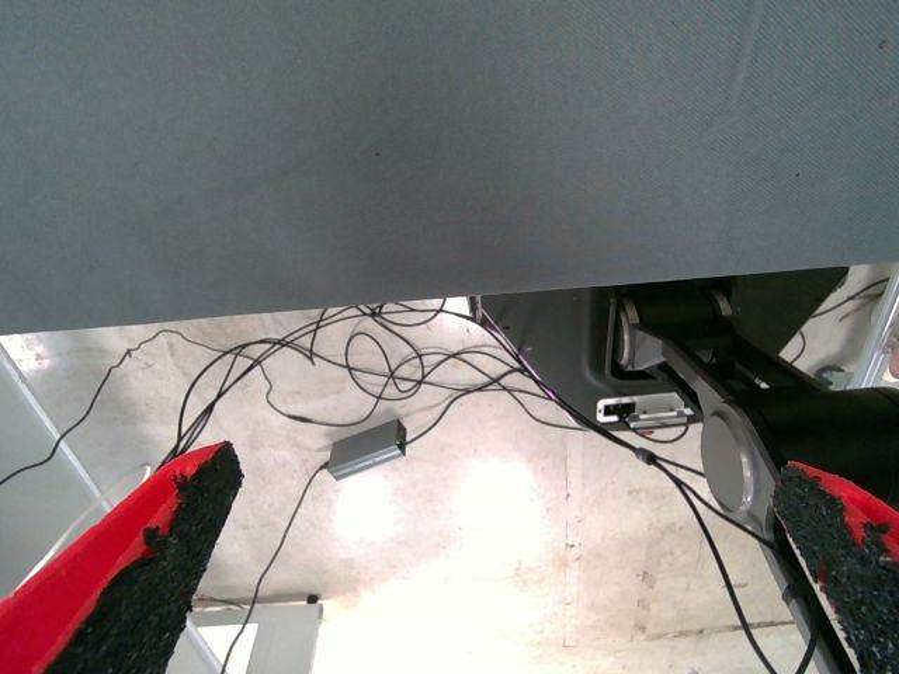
the small grey box how wide
about 0.10 m
What would a ruler say the small grey box is, lengthwise?
about 0.24 m
Tell me the distance from the camera to the small grey box.
about 1.49 m
